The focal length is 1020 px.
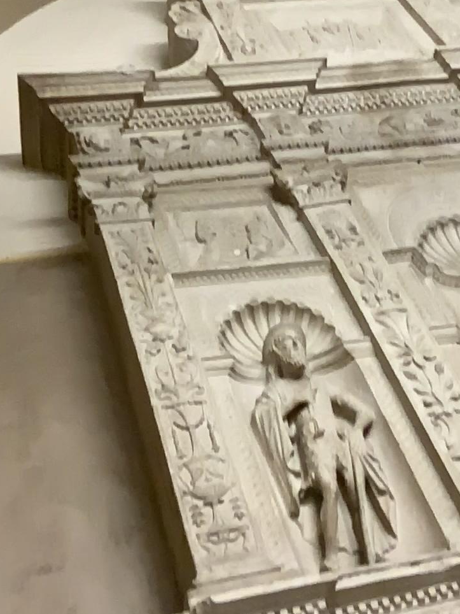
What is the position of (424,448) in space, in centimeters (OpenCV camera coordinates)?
(42, 30, 224)

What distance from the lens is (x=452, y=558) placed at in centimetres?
203

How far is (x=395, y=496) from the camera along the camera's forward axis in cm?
218

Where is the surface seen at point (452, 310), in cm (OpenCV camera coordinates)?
(58, 1, 264)

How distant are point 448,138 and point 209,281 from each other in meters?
1.05

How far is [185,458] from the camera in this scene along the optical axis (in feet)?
6.97

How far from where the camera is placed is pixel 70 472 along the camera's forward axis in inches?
91.7

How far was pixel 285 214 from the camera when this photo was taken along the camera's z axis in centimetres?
284

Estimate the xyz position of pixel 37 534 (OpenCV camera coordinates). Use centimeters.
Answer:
(-40, 47, 220)

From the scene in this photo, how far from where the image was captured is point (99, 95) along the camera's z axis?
3.14 m

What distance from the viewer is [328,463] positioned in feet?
7.26

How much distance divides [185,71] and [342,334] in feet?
4.02

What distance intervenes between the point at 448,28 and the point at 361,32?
1.02ft

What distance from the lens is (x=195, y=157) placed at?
3.00 meters

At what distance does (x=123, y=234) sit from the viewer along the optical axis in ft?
8.69
